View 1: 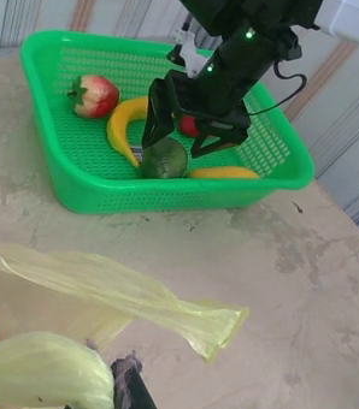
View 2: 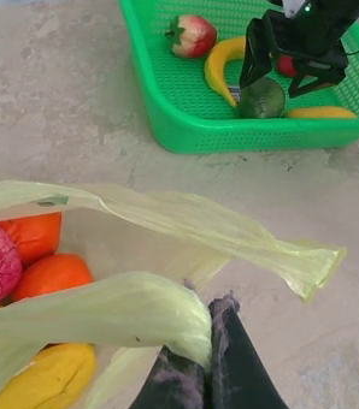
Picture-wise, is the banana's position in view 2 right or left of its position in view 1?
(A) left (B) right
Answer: B
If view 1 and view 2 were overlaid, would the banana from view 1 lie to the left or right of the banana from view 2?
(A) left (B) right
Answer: A
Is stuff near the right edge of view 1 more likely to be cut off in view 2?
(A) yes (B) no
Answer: A
